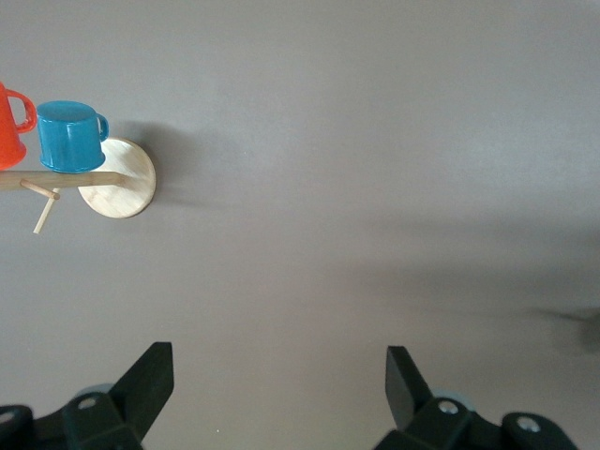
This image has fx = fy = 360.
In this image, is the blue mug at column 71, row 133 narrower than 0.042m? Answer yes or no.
no
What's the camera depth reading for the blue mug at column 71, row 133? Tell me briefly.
Depth: 0.434m.
